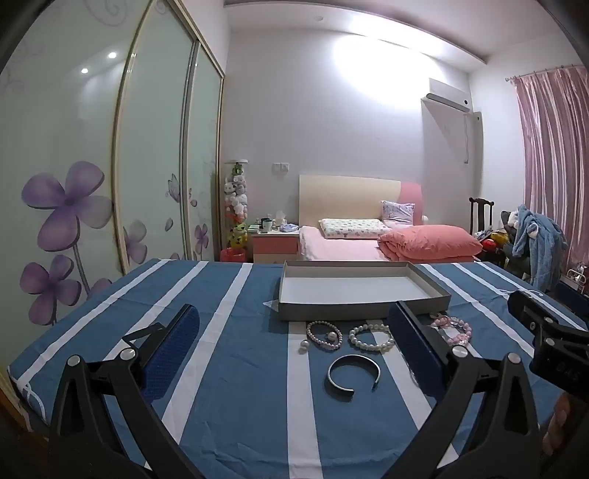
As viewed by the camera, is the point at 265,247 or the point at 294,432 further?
the point at 265,247

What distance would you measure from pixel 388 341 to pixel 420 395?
0.107m

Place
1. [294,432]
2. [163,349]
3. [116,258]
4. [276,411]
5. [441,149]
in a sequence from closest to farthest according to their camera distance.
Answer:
[163,349]
[294,432]
[276,411]
[116,258]
[441,149]

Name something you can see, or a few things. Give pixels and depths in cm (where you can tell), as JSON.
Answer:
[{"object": "shallow grey box tray", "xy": [363, 312], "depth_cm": 35.0}, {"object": "silver open cuff", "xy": [353, 372], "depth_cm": 24.2}, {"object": "sliding wardrobe", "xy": [110, 166], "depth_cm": 69.3}, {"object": "pink bead bracelet", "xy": [451, 328]}, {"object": "white pearl bracelet", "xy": [371, 337]}, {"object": "small pearl bracelet", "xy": [324, 334]}]

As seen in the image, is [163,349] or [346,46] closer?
[163,349]

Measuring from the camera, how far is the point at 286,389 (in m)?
0.218

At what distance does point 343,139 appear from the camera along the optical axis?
7.640 feet

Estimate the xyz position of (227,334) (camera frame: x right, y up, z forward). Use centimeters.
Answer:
(-10.1, -14.4, 31.4)

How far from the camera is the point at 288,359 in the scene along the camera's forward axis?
10.58 inches

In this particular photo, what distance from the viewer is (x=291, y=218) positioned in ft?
8.194

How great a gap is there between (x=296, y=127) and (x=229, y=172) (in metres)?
0.881

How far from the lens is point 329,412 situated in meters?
0.185

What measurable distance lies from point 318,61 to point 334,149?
1.171m

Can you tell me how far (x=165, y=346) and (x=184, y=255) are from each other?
1.741 metres

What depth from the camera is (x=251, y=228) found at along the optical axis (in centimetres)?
225.8

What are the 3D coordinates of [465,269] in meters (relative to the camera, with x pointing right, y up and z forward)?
(0.537, -0.093, 0.560)

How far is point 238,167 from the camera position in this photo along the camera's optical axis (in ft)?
7.193

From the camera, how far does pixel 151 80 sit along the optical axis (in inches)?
33.96
